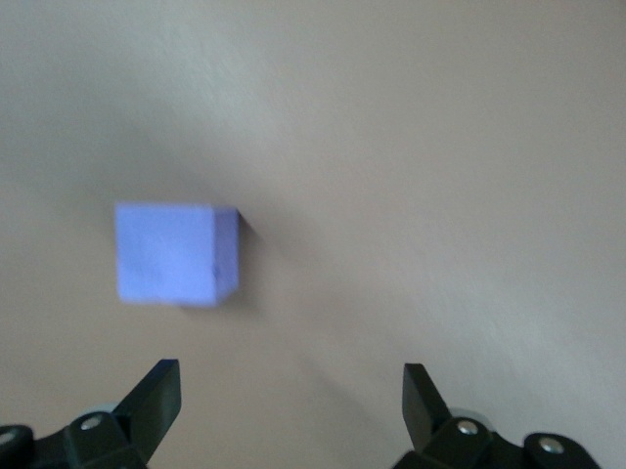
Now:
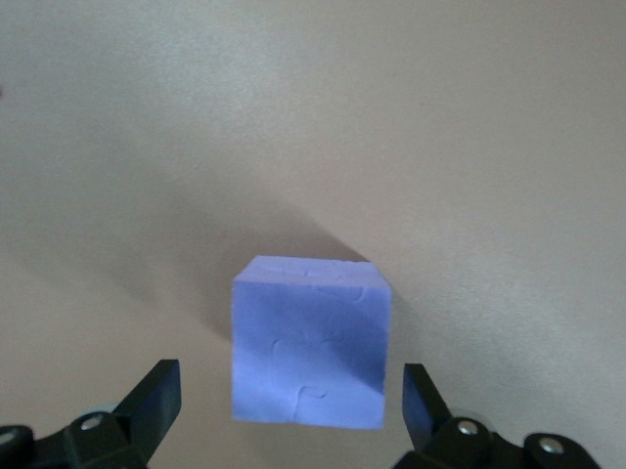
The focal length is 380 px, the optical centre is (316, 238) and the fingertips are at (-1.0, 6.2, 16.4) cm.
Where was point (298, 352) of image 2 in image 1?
[157, 251]
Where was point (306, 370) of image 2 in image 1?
[163, 263]
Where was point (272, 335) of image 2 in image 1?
[141, 243]
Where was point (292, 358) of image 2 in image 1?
[154, 255]
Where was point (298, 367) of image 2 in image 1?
[158, 262]
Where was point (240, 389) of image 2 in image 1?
[123, 279]
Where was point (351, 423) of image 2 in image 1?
[192, 295]
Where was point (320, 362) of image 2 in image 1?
[171, 257]
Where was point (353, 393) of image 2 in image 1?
[192, 275]
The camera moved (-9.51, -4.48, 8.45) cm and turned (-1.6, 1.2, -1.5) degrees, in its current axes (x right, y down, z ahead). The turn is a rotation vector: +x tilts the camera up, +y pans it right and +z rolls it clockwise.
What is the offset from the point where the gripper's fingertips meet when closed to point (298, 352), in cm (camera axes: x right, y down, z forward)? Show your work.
Match in image 1: (157, 251)
Lens distortion: small
Corrected for the turn = (157, 251) rotated by (1.6, -1.2, 1.5) degrees = (147, 236)
Disparity in x = 147 - 298 = -151 px
Pixels from centre = 147 - 316 = -169 px
Depth = (focal length * move right - pixels from centre * move ahead) / disparity = (380 * (-9.51) - (-169) * 8.45) / (-151) = (-3613.8 - (-1428.05)) / (-151) = -2185.75 / (-151) = 14.5 cm
Right of the camera = (x - centre x) * depth / focal length = (298 - 316) * 14.5 / 380 = -0.7 cm
Down from the camera = (y - centre y) * depth / focal length = (352 - 238) * 14.5 / 380 = 4.3 cm
Offset = (right, down, depth) - fingertips = (-0.7, 4.3, 14.5) - (-1.0, 6.2, 16.4) = (0.3, -1.9, -1.9) cm
Between the fingers? no
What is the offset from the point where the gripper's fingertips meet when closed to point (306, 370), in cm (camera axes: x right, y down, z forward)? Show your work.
Match in image 1: (163, 263)
Lens distortion: small
Corrected for the turn = (163, 263) rotated by (1.6, -1.2, 1.5) degrees = (153, 248)
Disparity in x = 153 - 306 = -153 px
Pixels from centre = 153 - 316 = -163 px
Depth = (focal length * move right - pixels from centre * move ahead) / disparity = (380 * (-9.51) - (-163) * 8.45) / (-153) = (-3613.8 - (-1377.35)) / (-153) = -2236.45 / (-153) = 14.6 cm
Right of the camera = (x - centre x) * depth / focal length = (306 - 316) * 14.6 / 380 = -0.4 cm
Down from the camera = (y - centre y) * depth / focal length = (370 - 238) * 14.6 / 380 = 5.1 cm
Offset = (right, down, depth) - fingertips = (-0.4, 5.1, 14.6) - (-1.0, 6.2, 16.4) = (0.6, -1.1, -1.8) cm
Between the fingers? maybe
